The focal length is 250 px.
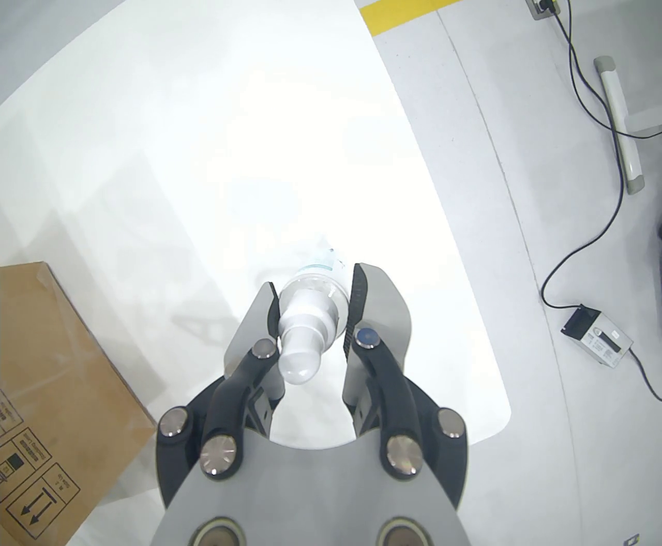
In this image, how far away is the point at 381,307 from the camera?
98mm

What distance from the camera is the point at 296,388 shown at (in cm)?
28.4

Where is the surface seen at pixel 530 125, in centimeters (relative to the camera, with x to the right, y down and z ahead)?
(70.6, -48.9, 78.6)

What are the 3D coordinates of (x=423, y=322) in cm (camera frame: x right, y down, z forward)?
(10.7, 5.7, 26.5)

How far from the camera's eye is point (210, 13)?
20.9 cm

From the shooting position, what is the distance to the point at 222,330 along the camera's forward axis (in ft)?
0.89

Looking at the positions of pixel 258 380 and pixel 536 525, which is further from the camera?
pixel 536 525

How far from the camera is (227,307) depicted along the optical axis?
0.27 m

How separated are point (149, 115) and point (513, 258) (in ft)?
3.43

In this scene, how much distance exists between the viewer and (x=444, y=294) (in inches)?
10.20

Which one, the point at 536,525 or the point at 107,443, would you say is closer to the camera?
the point at 107,443

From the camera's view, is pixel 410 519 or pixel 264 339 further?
pixel 264 339

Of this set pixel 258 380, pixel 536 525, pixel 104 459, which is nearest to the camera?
pixel 258 380

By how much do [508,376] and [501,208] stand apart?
2.051 ft

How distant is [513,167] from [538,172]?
92 mm

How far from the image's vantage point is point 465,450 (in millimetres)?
62

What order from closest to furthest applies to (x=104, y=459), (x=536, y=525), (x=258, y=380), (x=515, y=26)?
(x=258, y=380) → (x=104, y=459) → (x=515, y=26) → (x=536, y=525)

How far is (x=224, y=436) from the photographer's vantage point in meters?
0.06

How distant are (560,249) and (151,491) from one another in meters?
1.25

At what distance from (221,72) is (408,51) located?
0.84 meters

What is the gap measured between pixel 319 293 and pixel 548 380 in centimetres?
125.2

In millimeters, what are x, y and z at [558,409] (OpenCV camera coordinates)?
(943, 558, 922)

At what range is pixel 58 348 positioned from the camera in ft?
0.78
